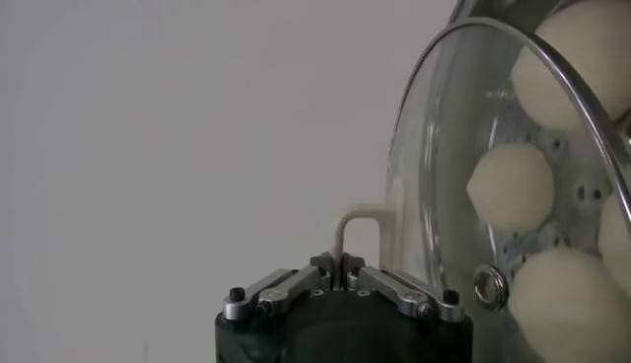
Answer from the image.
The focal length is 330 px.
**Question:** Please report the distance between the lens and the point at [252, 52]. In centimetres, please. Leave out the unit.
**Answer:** 51.3

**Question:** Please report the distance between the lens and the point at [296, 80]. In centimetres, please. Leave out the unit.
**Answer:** 51.2

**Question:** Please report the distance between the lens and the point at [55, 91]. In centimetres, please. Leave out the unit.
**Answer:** 52.3

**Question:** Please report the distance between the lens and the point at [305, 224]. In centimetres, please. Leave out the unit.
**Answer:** 51.5

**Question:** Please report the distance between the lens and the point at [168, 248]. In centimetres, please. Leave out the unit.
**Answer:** 52.5

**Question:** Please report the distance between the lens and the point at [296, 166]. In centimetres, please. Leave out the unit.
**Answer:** 51.4

